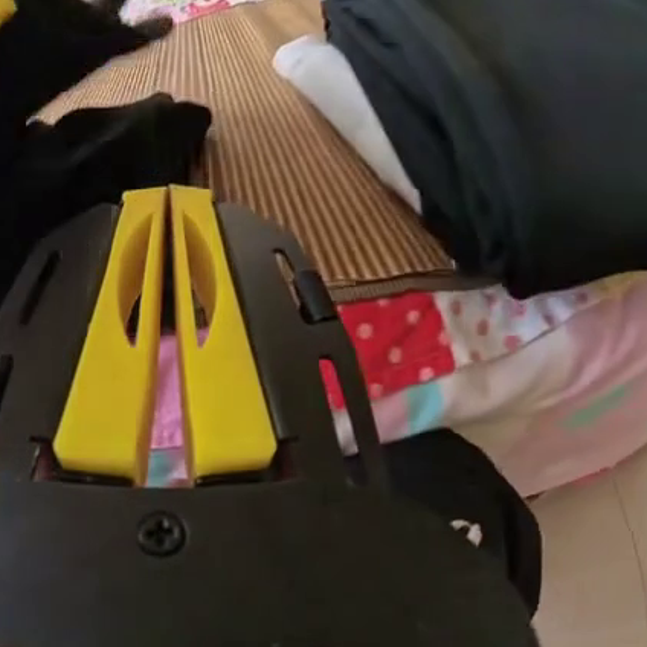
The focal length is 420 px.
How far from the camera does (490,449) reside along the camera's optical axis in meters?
0.24

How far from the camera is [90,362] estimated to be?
6.7 centimetres

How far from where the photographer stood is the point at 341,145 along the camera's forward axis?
13.67 inches

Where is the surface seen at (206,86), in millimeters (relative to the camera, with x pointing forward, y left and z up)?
(459, 132, 292)

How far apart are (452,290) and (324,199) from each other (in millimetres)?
111

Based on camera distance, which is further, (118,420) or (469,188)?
(469,188)

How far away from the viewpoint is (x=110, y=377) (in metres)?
0.07

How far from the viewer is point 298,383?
0.08 metres

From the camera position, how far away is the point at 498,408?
0.786ft

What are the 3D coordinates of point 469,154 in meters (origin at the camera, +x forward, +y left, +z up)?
(0.183, -0.069, 0.069)

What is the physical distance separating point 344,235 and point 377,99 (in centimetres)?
9.5

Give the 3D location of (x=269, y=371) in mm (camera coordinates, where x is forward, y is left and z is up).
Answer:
(77, 9, -9)

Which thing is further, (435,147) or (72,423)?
(435,147)

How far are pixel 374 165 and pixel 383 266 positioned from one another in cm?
10.0

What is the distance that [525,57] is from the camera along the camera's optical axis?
0.18 metres

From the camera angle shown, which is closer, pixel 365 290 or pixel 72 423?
pixel 72 423

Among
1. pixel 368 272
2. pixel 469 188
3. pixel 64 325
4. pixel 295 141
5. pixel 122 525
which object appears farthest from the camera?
pixel 295 141

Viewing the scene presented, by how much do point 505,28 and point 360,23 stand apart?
0.14 m

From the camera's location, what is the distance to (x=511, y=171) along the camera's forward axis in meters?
0.16

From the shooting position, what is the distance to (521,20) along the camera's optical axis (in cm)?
19.5

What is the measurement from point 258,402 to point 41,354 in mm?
39

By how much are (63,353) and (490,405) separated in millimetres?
224

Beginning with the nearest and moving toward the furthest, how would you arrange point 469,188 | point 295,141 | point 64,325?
point 64,325 < point 469,188 < point 295,141
